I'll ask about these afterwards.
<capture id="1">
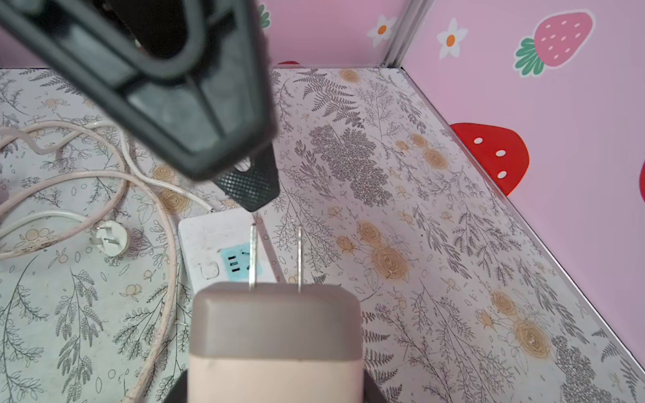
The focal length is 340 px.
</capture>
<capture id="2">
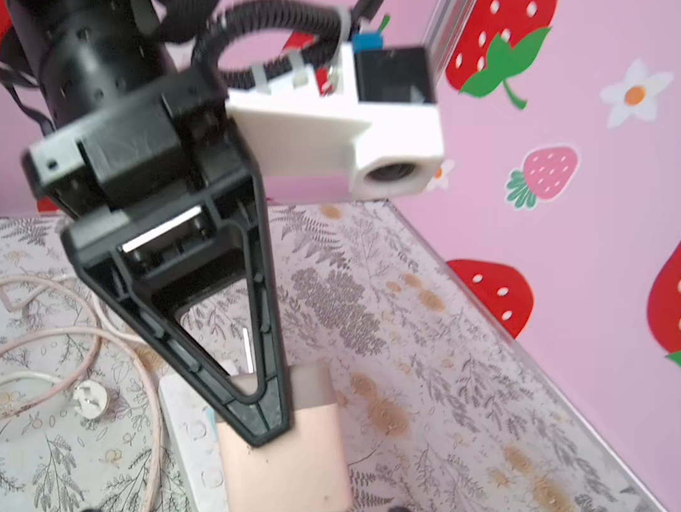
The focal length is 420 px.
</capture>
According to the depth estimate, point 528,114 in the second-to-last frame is 0.55 metres from the camera.
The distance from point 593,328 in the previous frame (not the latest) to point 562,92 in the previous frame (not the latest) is 0.29 metres.
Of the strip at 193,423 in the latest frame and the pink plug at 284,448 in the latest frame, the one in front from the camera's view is the pink plug.
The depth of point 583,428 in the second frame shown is 0.56 metres.
